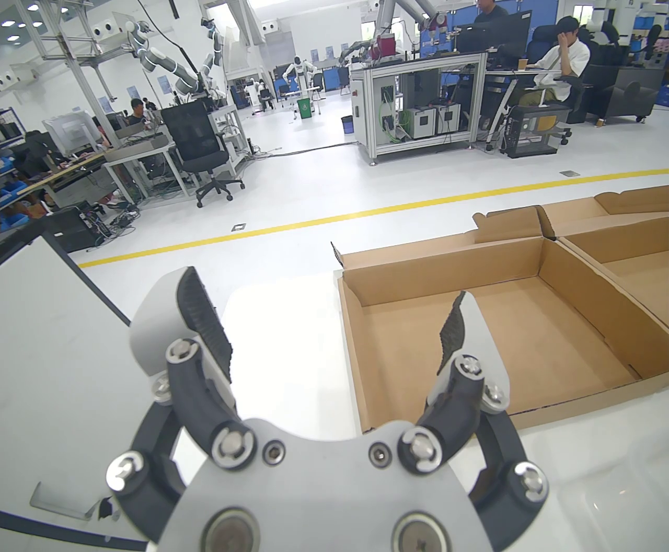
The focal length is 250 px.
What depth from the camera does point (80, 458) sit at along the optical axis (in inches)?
14.13

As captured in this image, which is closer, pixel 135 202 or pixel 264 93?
pixel 135 202

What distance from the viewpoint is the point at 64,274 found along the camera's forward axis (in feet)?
1.362

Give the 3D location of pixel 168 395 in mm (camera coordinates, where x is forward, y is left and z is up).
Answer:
(80, 52, -38)

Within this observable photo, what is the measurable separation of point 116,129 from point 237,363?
466.5 centimetres

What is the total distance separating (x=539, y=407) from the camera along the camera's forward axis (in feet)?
0.808

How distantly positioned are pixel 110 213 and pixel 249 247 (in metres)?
2.654

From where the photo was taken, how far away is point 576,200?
566 mm

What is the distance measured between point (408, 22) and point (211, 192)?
3.832 metres

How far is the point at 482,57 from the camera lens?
2224 mm

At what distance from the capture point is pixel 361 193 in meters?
2.362

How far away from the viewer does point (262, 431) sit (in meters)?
0.064

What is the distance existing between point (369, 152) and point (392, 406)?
2.958 meters

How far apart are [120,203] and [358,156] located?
10.686ft

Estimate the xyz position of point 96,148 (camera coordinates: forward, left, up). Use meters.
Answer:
(3.020, 2.970, 1.698)

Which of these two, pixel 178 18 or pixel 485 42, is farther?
pixel 178 18

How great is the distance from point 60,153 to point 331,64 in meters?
5.029

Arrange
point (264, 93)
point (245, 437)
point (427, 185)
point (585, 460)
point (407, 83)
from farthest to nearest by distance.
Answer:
point (264, 93) → point (407, 83) → point (427, 185) → point (585, 460) → point (245, 437)

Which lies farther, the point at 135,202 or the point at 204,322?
the point at 135,202

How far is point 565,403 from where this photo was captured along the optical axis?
222 mm

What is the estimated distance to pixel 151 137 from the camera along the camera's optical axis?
9.744 feet

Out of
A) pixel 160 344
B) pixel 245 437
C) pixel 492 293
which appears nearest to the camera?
pixel 245 437

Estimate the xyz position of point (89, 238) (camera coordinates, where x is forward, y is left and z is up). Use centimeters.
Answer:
(259.6, 259.8, 45.2)
